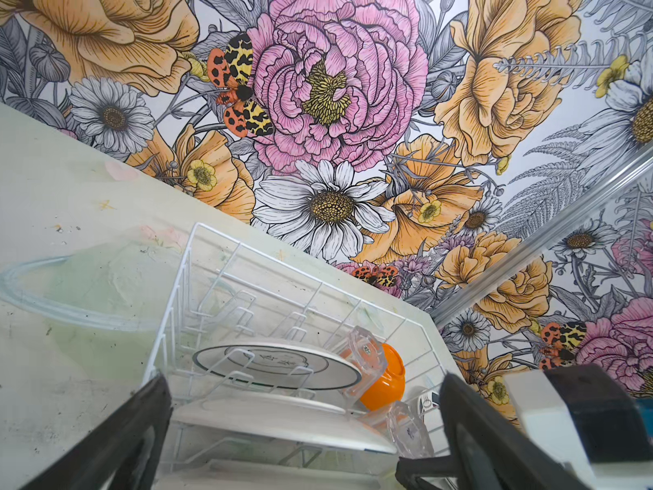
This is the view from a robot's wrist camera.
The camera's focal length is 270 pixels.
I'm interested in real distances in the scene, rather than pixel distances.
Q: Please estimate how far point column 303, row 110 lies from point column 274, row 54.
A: 98 millimetres.
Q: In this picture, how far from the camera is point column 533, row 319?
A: 787 millimetres.
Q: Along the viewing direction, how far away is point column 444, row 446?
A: 518 millimetres.
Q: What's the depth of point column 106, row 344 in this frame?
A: 285 millimetres.
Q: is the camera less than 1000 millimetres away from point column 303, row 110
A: Yes.
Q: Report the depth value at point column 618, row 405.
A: 132 millimetres.
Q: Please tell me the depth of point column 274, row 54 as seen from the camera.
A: 449 millimetres.
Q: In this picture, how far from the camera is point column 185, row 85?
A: 448 millimetres.
